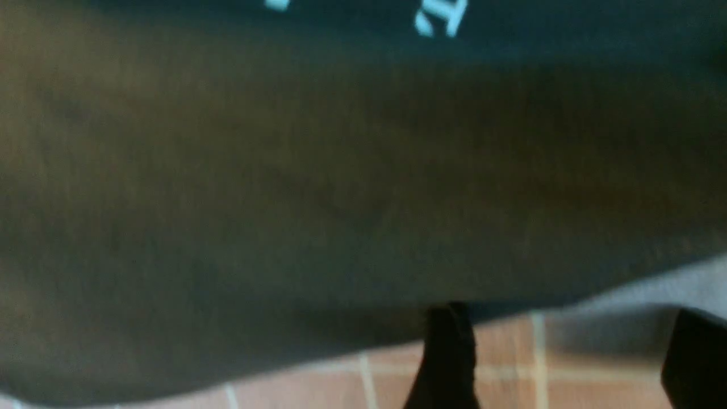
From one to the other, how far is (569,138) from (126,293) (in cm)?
12.6

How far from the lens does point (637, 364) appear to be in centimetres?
12.0

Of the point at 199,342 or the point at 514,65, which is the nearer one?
the point at 514,65

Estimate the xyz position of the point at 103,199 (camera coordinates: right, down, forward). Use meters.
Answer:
(-0.074, -0.004, 0.142)

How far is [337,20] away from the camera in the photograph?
113 mm

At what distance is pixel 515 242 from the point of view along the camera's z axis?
117 millimetres

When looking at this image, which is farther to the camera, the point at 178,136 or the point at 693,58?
the point at 178,136

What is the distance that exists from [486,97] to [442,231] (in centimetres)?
3.3

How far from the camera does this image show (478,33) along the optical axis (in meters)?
0.105

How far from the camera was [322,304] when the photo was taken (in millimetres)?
139

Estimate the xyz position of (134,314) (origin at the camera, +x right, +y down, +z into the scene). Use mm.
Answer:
(-71, 30, 153)

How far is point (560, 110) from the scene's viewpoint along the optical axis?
0.105 meters

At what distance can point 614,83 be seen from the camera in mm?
101

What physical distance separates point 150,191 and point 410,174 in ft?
0.233

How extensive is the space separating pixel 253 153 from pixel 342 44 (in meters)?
0.035

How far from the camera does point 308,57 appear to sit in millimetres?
117

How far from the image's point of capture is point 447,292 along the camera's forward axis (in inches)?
5.02

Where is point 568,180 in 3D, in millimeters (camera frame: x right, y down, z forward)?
(41, -7, 109)

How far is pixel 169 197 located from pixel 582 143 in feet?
0.337

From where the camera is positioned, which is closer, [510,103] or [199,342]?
[510,103]

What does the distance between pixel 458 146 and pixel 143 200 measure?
0.281 ft
